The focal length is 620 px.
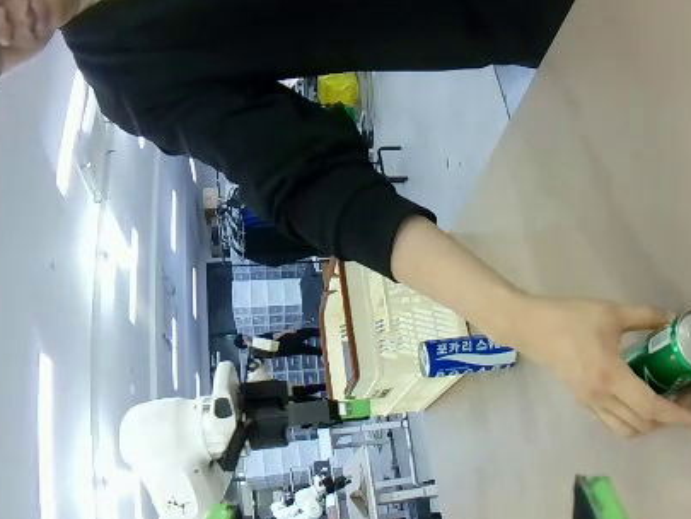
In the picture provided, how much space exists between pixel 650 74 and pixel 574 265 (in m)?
0.246

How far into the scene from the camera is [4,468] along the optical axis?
110.00 inches

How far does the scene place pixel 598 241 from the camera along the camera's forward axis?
611 mm

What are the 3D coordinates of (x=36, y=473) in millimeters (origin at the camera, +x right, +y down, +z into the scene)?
(-1807, 1183, 3083)

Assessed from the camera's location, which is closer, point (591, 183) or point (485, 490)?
point (591, 183)

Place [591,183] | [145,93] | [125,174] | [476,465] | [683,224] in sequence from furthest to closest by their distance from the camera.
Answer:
[125,174], [476,465], [145,93], [591,183], [683,224]

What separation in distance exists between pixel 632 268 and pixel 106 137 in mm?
4667

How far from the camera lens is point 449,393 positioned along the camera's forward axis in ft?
3.761

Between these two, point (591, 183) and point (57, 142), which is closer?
point (591, 183)

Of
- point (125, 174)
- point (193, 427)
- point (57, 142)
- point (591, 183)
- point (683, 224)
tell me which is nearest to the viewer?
point (683, 224)

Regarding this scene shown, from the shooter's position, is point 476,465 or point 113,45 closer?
point 113,45

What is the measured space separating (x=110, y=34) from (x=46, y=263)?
3.359 meters

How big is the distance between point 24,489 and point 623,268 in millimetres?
3375

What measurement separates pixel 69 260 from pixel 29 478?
1.484 m

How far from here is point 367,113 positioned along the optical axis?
652.7 centimetres

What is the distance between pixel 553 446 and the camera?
72.5 cm

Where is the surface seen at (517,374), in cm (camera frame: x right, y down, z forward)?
(24.3, 16.3, 83.5)

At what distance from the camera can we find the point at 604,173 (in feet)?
1.930

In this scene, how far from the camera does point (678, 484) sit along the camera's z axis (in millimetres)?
479

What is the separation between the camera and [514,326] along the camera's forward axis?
521 mm

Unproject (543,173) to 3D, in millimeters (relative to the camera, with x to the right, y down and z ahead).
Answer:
(242, -109, 726)

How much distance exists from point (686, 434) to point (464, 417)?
617mm

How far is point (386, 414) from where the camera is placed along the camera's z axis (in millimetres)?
1281
